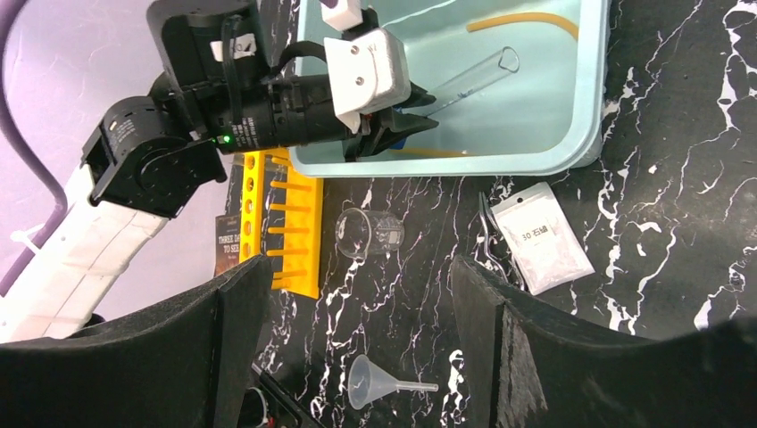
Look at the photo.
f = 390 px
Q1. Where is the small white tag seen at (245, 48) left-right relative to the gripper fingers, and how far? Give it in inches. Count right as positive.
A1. -3.2

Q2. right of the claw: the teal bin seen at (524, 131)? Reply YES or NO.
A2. YES

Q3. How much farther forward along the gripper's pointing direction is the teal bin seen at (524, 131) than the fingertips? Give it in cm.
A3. 23.2

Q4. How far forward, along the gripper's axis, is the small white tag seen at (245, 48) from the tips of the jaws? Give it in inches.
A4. 7.0

